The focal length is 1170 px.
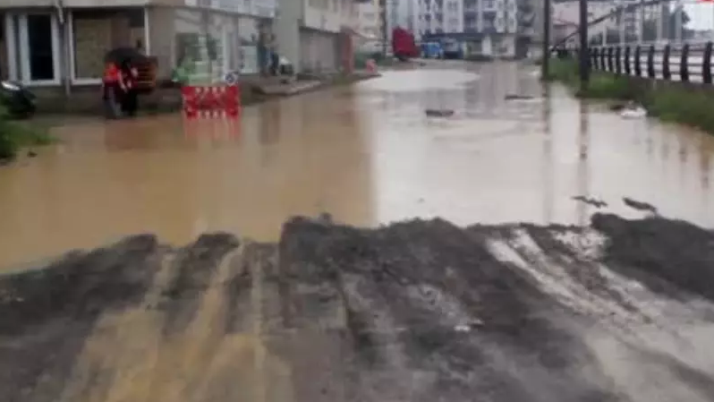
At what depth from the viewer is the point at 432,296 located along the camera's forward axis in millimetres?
7550

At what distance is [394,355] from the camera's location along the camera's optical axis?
20.3ft

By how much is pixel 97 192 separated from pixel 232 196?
74.5 inches

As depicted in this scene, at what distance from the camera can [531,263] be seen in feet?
28.2

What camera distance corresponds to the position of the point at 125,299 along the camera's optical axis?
7708 mm

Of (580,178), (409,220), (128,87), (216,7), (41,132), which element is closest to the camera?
(409,220)

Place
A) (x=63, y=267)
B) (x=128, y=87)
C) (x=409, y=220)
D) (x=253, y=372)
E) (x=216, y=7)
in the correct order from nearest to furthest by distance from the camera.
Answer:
(x=253, y=372), (x=63, y=267), (x=409, y=220), (x=128, y=87), (x=216, y=7)

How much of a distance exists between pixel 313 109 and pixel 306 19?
2665cm

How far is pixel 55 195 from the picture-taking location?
536 inches

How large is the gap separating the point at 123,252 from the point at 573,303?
3.90m

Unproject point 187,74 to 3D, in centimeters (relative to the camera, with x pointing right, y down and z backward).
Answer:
(-470, -350, -3235)

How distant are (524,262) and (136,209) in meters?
5.04

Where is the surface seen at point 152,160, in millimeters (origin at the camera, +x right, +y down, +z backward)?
(-3032, -598, -17326)

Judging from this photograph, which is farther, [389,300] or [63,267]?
[63,267]

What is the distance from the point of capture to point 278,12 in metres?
50.8

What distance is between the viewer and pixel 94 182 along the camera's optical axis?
48.6ft

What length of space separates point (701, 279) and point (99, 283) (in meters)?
4.16

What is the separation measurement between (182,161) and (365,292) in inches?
383

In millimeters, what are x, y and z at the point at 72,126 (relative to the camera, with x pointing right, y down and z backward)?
(-6266, -1633, -25671)

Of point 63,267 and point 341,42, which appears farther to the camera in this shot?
point 341,42

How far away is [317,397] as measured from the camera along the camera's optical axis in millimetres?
5539

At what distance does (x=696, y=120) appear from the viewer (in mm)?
21489

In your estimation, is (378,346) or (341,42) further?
(341,42)
